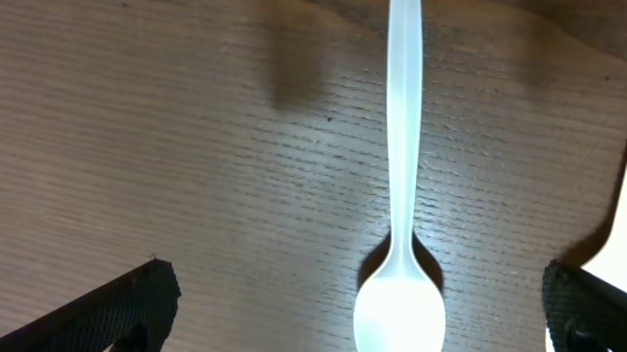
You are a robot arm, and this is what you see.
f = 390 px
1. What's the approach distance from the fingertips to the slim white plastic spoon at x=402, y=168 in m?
0.054
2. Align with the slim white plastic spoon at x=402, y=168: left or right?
right
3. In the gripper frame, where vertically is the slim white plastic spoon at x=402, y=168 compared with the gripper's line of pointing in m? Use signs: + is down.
-0.001
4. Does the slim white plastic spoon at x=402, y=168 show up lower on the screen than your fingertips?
no
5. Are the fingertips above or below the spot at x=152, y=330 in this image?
above
